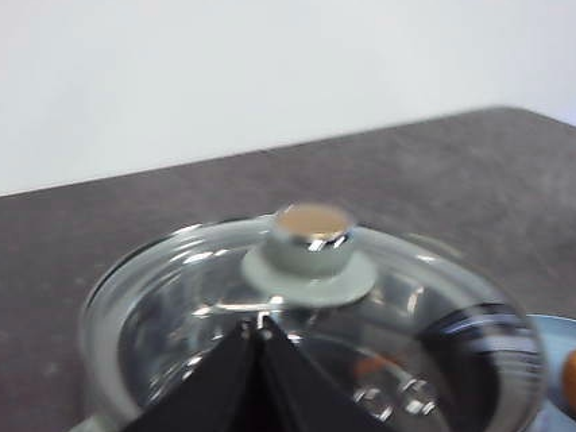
Is the surface at (x=324, y=137) more in the foreground than the surface at (x=31, y=258)?
No
How far away does the surface at (x=462, y=19) sit from the point where this was shot in metres?
1.038 meters
distance camera the surface at (x=271, y=423)
Measure in metres.
0.100 meters
